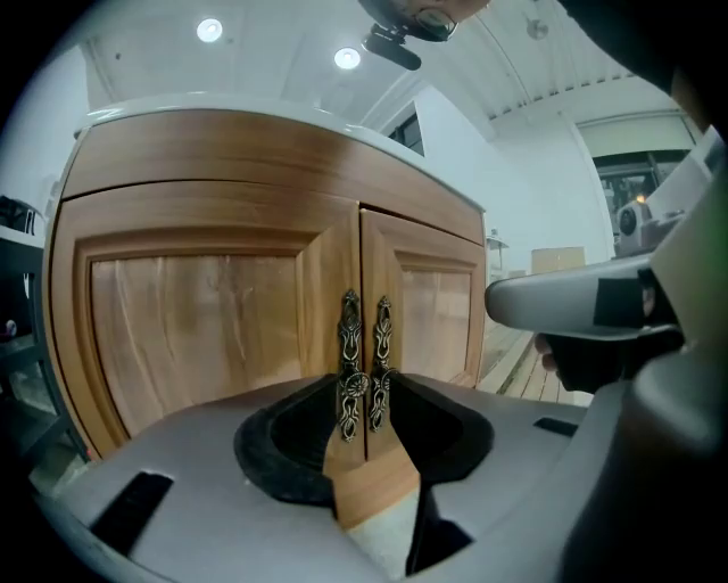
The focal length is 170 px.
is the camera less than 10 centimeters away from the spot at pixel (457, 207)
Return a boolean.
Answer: false
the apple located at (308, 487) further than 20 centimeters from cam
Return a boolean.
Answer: This image doesn't seem to have an apple in it.
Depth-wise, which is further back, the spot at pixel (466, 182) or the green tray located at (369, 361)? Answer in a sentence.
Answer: This image doesn't seem to have a green tray in it.
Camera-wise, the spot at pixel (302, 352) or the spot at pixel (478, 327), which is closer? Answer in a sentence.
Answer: The spot at pixel (302, 352) is in front.
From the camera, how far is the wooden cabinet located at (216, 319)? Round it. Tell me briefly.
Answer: Roughly 9 centimeters.
